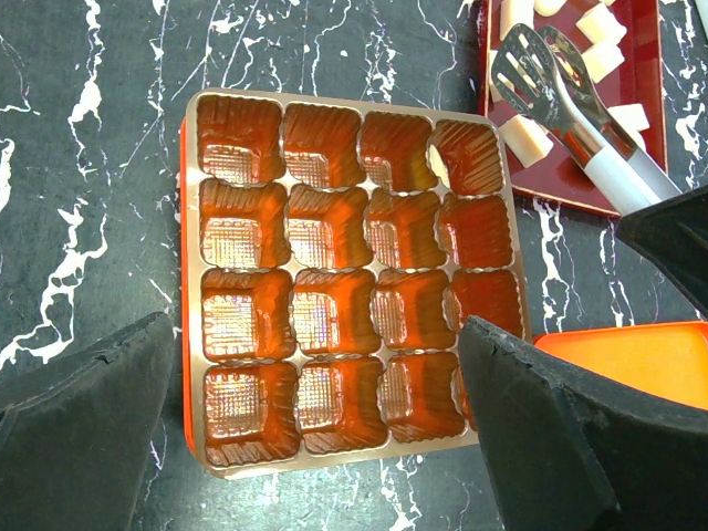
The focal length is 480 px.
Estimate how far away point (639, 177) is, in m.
0.245
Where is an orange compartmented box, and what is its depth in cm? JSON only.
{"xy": [352, 243], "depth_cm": 27.6}
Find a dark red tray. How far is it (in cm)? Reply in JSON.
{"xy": [553, 179], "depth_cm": 36.1}
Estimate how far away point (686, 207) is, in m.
0.209
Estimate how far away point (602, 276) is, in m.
0.362
